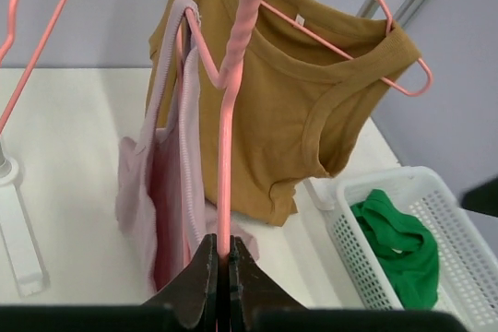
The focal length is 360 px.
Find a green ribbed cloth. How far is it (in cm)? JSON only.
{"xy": [403, 244], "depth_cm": 60.5}
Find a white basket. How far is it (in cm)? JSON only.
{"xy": [477, 292], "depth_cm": 64.3}
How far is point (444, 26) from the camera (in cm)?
78.4
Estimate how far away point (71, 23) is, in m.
0.59
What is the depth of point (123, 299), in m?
0.49
